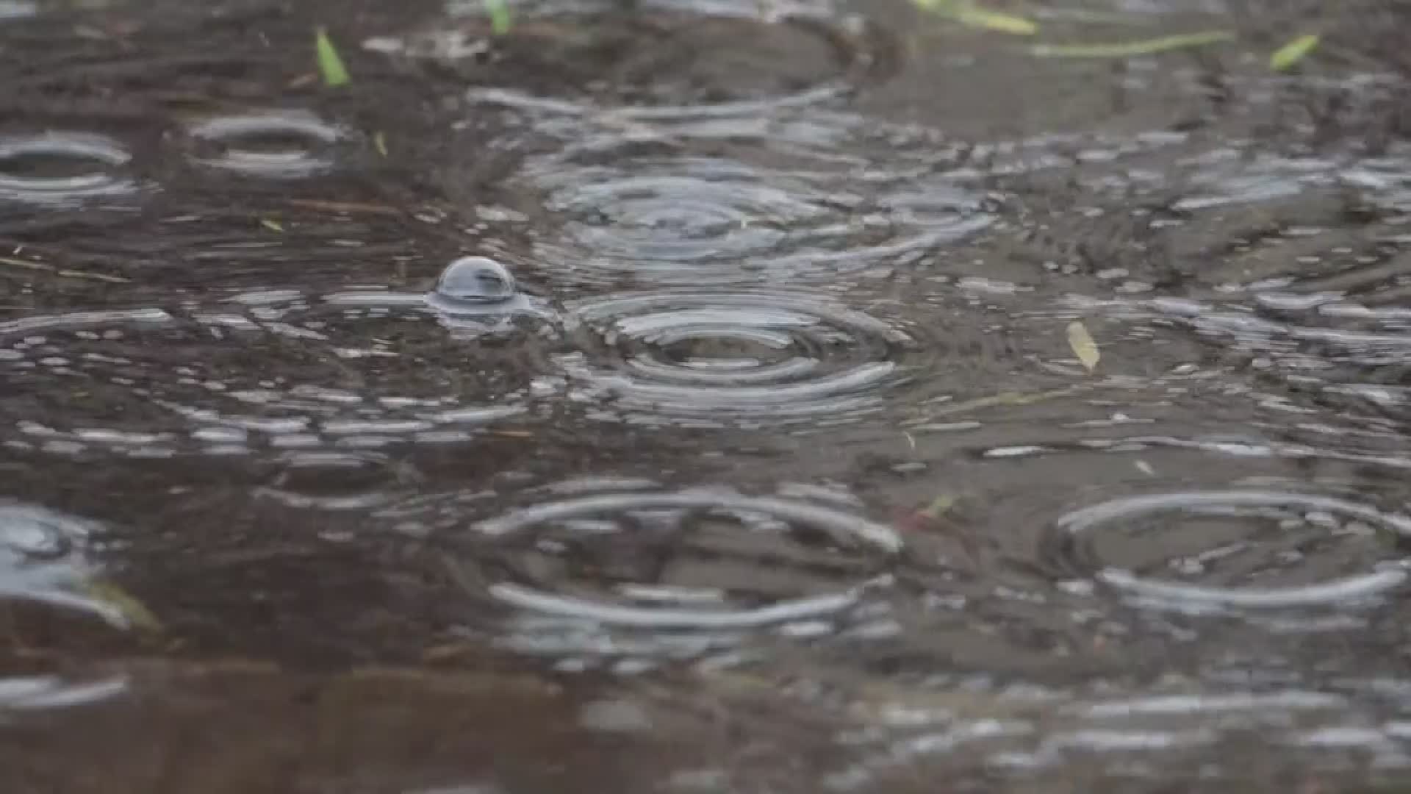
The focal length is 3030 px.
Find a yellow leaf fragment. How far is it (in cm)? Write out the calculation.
Position in the image: (1133, 45)
Opposite edges: (1030, 51), (1234, 37)
Apparent size = sqrt((1234 - 1030)^2 + (51 - 37)^2) = 204 px
Actual size: about 4.8 cm
Distance from the camera = focal length * actual size / apparent size = 3030 * 4.8 / 204 = 71.3 cm
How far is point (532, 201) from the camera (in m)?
0.62
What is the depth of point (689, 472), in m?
0.50
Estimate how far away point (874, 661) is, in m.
0.45
